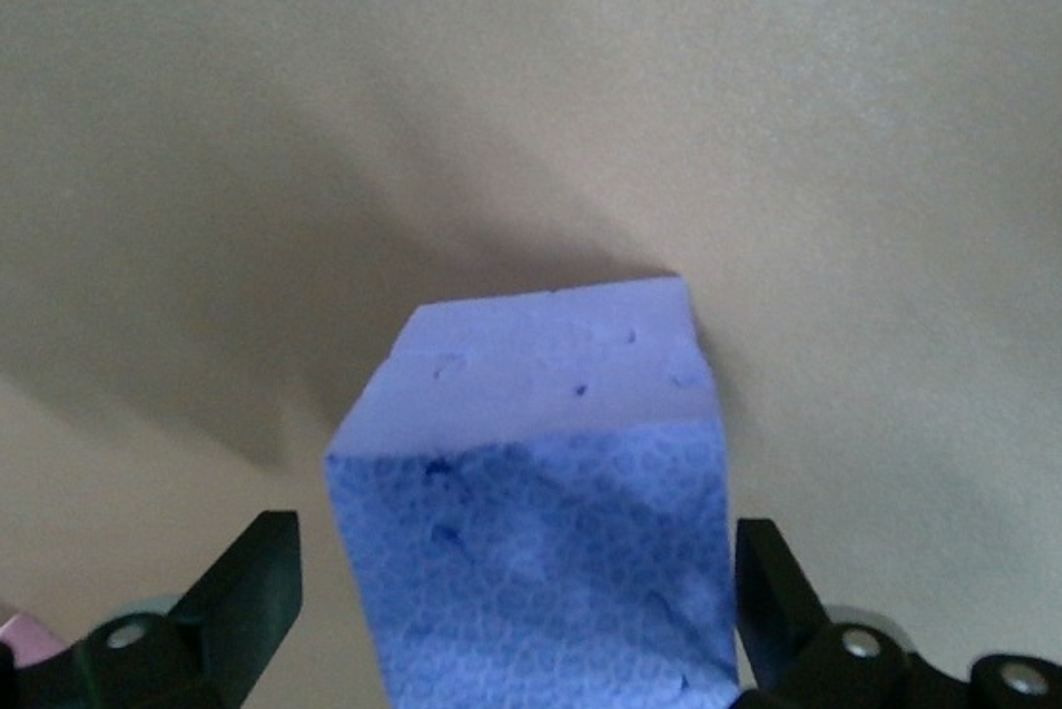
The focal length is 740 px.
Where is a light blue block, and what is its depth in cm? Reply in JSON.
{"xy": [528, 463], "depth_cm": 10.3}
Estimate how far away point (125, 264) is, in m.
0.163
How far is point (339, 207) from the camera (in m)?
0.157
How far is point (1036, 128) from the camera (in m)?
0.145
